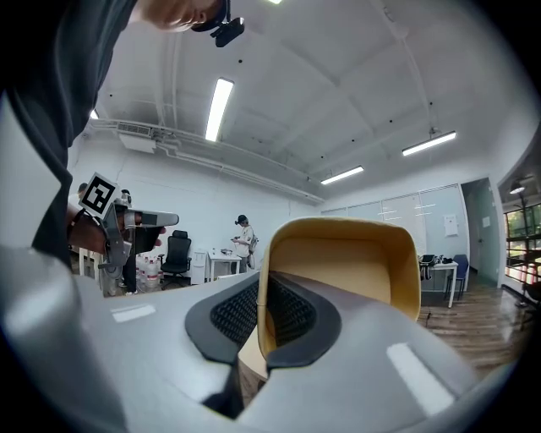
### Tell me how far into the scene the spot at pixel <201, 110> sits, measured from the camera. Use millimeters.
Around 2203 mm.

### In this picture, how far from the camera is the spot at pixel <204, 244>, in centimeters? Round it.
298 cm or so.

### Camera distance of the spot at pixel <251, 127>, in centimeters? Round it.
Around 296 cm.

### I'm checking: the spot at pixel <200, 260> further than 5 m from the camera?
no

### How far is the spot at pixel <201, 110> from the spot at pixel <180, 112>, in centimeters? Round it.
It's about 57 cm.

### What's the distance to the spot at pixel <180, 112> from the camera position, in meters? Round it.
About 2.15 m from the camera.

